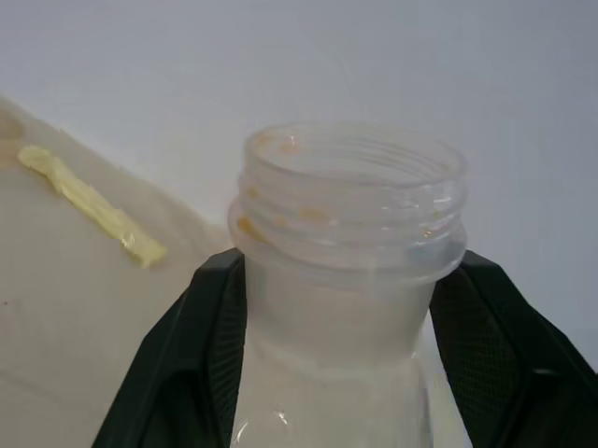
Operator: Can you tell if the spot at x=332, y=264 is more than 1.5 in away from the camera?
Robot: Yes.
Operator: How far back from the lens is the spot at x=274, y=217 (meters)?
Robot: 0.08 m.
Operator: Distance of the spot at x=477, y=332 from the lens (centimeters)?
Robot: 7 cm.
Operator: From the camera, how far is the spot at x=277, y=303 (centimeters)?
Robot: 8 cm.
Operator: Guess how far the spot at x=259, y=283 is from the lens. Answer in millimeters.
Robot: 81 mm.
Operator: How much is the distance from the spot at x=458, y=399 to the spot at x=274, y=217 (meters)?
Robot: 0.05 m.
